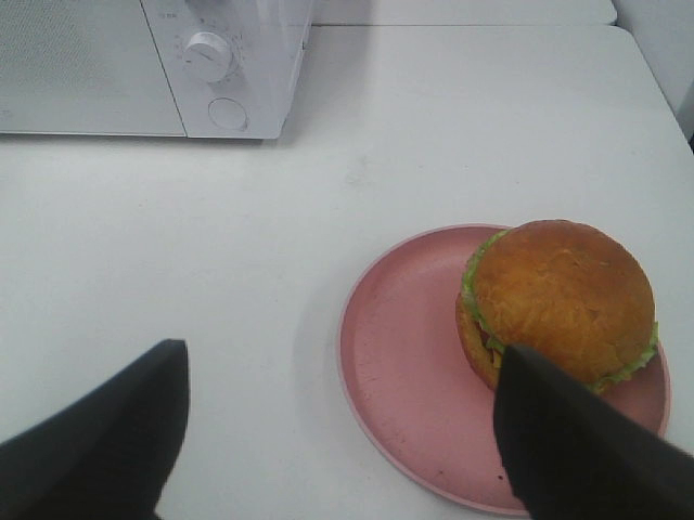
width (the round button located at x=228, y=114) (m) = 0.034
